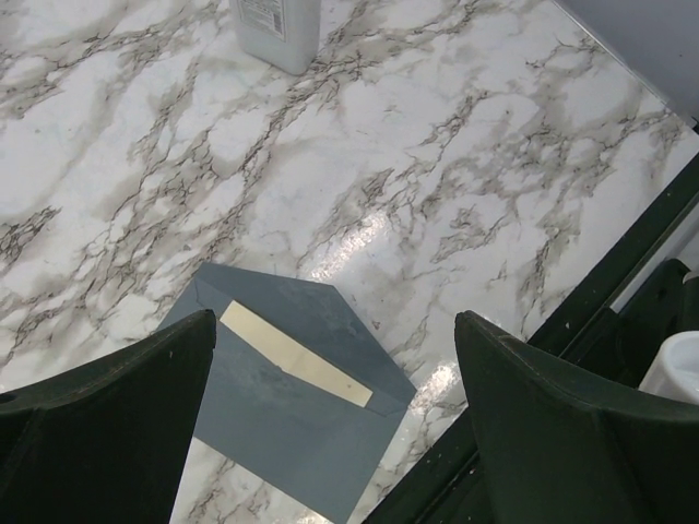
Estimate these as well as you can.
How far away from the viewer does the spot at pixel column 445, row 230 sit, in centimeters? about 41 centimeters
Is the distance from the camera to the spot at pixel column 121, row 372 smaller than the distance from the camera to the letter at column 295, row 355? yes
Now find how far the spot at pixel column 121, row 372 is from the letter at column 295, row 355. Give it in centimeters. about 28 centimeters
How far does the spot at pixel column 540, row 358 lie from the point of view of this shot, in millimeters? about 98 millimeters
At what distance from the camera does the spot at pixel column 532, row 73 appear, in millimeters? about 467 millimeters
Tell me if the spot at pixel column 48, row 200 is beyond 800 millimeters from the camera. no
